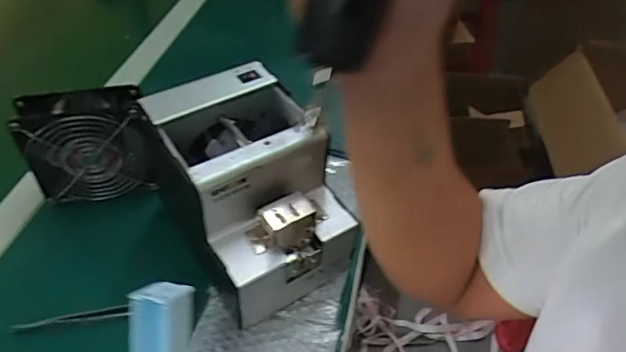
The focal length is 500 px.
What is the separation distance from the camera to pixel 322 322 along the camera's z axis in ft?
1.538

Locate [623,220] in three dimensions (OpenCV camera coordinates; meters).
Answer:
(0.174, 0.025, 0.279)

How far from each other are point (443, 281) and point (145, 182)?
0.349m

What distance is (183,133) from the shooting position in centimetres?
46.8

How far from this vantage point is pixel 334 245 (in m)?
0.451

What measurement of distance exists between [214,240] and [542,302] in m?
0.257

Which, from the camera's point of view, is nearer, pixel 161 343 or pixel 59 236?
pixel 161 343

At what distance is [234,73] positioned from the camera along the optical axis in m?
0.489

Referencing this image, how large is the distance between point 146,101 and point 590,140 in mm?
1587

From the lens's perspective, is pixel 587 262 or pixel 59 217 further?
pixel 59 217

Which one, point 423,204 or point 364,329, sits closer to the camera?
point 423,204

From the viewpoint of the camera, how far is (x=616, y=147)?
1661 millimetres

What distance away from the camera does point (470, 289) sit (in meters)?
0.373

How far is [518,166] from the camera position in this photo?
1.487 meters

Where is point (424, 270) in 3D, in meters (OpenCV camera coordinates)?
(0.081, 0.069, 0.361)

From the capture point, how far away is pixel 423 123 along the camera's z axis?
27.4 cm

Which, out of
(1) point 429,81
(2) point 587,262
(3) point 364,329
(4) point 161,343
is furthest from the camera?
(3) point 364,329

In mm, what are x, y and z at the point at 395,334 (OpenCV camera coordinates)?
(214, 411, 1282)

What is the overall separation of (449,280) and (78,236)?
0.418 meters

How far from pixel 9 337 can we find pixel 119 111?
0.229 metres

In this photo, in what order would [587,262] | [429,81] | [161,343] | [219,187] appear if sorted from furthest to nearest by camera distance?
[219,187] → [161,343] → [587,262] → [429,81]

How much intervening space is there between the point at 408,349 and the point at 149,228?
0.900 metres

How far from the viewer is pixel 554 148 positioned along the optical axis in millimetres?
1573
